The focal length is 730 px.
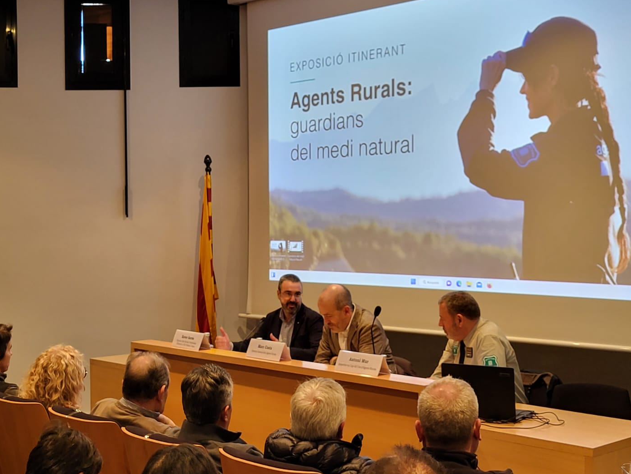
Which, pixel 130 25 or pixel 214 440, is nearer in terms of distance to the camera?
pixel 214 440

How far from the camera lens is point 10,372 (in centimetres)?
652

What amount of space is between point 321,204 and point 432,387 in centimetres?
390

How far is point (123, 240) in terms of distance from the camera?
22.0 feet

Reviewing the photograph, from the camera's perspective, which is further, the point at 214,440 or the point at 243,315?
the point at 243,315

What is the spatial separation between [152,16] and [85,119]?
114cm

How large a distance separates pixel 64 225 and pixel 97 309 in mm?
822

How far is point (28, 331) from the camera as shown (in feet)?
21.2

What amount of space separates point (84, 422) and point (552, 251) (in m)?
3.09

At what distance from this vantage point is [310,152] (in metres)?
6.17

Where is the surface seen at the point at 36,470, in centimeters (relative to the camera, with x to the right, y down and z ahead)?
(-78, 65, 201)

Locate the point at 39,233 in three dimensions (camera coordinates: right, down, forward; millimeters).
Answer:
(-2492, -33, 6513)

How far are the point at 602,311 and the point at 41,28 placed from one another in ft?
17.2

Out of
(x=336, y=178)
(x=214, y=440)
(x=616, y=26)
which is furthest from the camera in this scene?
(x=336, y=178)

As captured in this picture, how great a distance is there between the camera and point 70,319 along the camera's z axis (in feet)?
21.5

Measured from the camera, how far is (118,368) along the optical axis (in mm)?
4639

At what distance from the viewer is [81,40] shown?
21.7 feet

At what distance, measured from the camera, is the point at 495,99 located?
193 inches

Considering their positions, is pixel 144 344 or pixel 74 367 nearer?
pixel 74 367

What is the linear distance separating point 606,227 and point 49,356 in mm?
3202

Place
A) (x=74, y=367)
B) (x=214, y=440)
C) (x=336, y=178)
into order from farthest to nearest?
(x=336, y=178) → (x=74, y=367) → (x=214, y=440)

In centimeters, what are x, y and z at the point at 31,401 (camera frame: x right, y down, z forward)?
(-117, 68, 298)

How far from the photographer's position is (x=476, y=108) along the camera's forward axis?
5013mm
